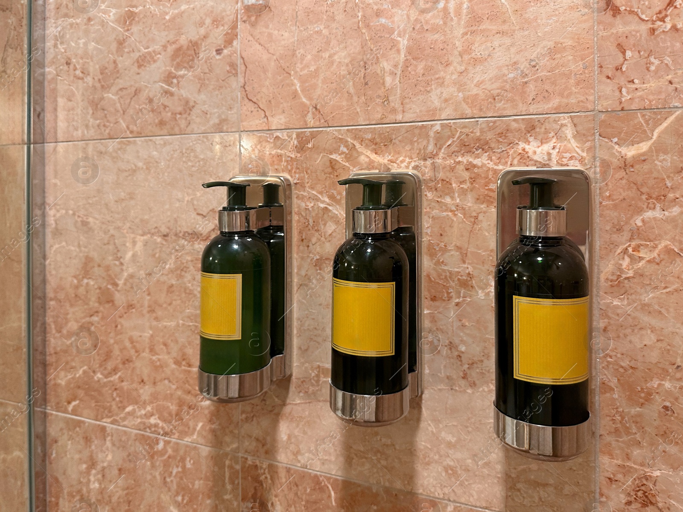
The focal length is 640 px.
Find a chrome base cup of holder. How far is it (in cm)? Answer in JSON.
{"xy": [542, 438], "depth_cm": 46.5}
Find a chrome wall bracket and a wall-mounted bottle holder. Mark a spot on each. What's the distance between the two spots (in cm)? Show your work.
Chrome wall bracket: pixel (416, 371), depth ≈ 55.4 cm
Wall-mounted bottle holder: pixel (543, 311), depth ≈ 46.2 cm
Gap across the image ≈ 10.1 cm
Depth gap = 55.4 − 46.2 = 9.2 cm
Distance = √(gap across the image² + depth gap²) = √(10.1² + 9.2²) = 13.7 cm
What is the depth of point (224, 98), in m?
0.633
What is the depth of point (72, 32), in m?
0.693
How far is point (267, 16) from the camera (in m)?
0.612
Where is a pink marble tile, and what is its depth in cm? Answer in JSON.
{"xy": [133, 283], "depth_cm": 68.0}
